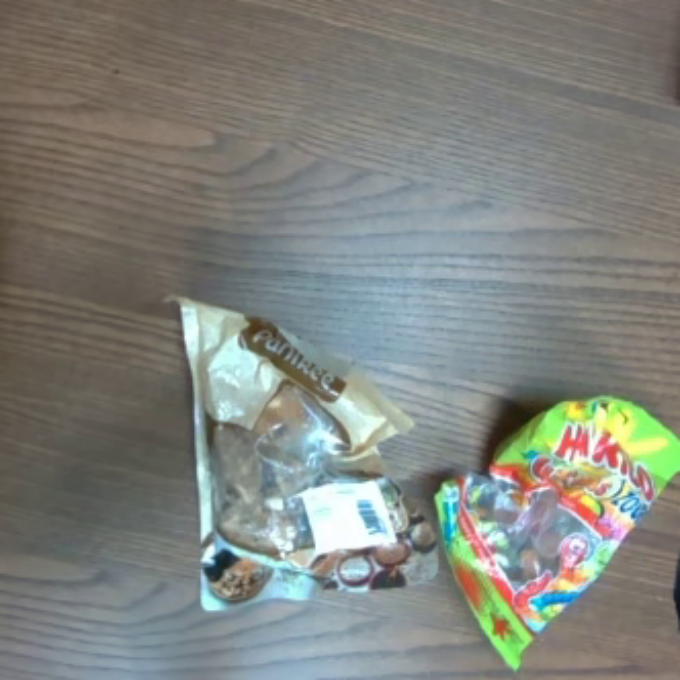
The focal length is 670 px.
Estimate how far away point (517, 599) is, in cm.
40.2
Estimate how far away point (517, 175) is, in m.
0.445
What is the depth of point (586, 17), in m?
0.451
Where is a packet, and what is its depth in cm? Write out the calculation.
Location: (535, 519)
Edge pixels: (464, 594), (630, 404)
Size in pixels = √((630 - 464)² + (594 - 404)²) = 252 px
Real size ≈ 15.5 cm
Depth = focal length · real size / size in pixels = 670 · 15.5 / 252 = 41.2 cm
